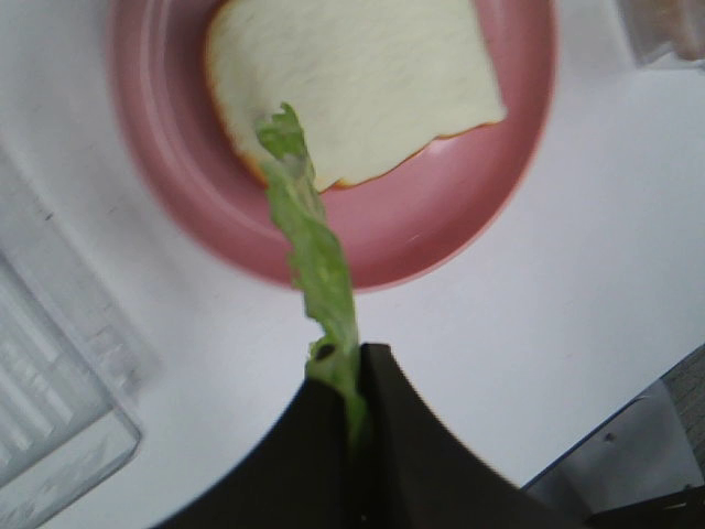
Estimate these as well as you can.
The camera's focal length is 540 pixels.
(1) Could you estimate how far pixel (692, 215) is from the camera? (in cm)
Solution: roughly 35.7 centimeters
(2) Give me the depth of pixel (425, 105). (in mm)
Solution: roughly 262 millimeters
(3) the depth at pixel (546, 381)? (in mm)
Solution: roughly 346 millimeters
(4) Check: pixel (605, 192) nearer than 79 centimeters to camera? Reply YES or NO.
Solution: YES
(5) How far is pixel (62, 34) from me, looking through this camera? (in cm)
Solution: roughly 24.0 centimeters
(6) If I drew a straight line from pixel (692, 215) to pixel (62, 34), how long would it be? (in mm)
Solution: roughly 374 millimeters
